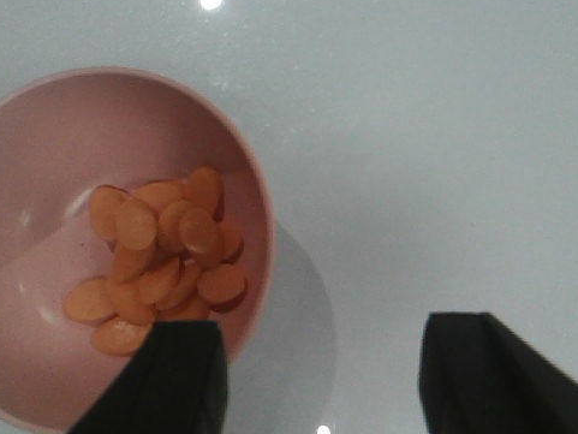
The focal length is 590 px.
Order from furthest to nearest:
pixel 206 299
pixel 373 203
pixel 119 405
pixel 373 203, pixel 206 299, pixel 119 405

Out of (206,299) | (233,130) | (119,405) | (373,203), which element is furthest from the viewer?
(373,203)

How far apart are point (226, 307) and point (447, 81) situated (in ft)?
0.476

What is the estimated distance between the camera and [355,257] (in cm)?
26.6

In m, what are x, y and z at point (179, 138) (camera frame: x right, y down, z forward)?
(-0.047, -0.034, 0.257)

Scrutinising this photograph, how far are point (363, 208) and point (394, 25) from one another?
0.297 ft

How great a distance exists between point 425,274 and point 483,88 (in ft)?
0.299

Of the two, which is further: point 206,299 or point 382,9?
point 382,9

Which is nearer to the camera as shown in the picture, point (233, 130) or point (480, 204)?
point (233, 130)

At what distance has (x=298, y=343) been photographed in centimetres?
26.3

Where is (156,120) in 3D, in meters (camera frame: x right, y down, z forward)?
(-0.056, -0.041, 0.251)

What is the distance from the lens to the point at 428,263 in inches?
10.33

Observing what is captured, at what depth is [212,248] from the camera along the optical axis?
248mm

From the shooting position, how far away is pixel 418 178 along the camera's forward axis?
269mm

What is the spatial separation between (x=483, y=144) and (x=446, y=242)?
0.159 ft

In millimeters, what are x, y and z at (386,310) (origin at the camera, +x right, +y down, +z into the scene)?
(43, 41, 261)

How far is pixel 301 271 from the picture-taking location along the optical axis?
0.268m

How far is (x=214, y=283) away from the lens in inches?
9.78

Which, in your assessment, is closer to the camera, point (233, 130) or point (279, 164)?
point (233, 130)

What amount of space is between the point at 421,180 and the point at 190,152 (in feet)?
0.344

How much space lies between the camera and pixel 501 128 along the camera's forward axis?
0.268m

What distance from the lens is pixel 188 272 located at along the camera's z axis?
10.02 inches

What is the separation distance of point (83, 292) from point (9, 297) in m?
0.028
